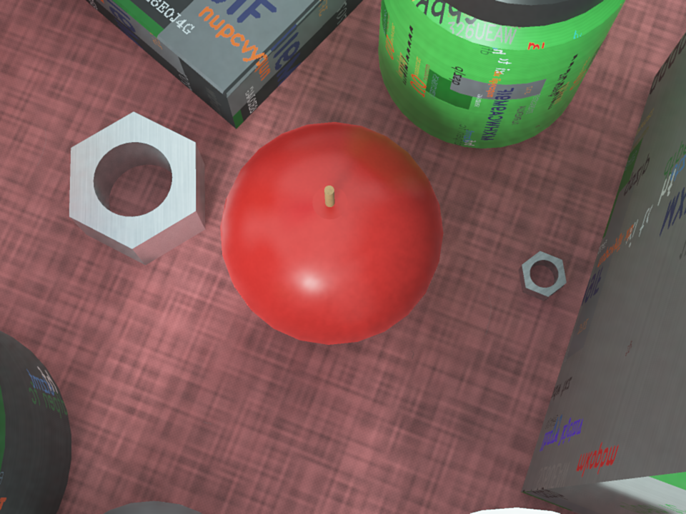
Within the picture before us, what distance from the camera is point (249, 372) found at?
1.003ft

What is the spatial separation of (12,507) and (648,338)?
0.162 m

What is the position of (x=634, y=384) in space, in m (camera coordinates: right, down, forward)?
(0.060, 0.026, 0.203)

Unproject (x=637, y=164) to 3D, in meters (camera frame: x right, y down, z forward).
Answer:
(0.090, -0.028, 0.300)

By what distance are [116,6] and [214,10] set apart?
33 mm

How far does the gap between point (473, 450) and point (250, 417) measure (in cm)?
6.9

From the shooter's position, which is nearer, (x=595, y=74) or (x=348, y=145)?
(x=348, y=145)

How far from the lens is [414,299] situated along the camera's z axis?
274mm

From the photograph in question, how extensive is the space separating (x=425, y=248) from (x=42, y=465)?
0.393ft

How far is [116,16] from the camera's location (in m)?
0.323

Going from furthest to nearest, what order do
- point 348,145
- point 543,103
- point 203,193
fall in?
point 203,193 → point 543,103 → point 348,145

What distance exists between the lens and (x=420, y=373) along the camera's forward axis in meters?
0.305

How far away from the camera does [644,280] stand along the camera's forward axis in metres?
0.230

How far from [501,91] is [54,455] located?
16.2 cm

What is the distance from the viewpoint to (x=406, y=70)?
29.1cm

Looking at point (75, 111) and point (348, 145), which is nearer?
point (348, 145)

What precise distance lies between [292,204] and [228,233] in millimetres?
24

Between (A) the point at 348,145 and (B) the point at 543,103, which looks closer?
(A) the point at 348,145

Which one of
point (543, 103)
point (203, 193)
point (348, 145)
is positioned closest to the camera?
point (348, 145)

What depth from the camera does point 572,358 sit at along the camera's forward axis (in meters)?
0.290

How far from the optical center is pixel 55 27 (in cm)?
33.6

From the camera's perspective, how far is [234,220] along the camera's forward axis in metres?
0.269

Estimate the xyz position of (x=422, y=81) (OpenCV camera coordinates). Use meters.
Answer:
(0.023, -0.052, 0.287)
